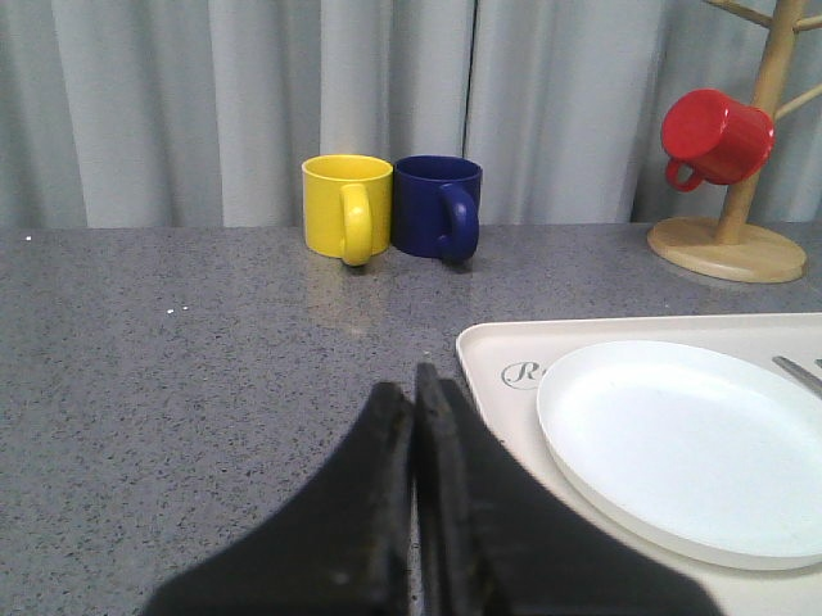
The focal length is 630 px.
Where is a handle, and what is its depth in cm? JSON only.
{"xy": [357, 230], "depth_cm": 56.4}
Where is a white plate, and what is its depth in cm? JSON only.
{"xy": [689, 443], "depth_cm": 38.9}
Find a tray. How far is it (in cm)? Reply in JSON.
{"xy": [506, 358], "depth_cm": 46.7}
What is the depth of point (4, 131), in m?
0.637
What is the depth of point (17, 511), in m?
0.321
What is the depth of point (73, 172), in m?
0.658
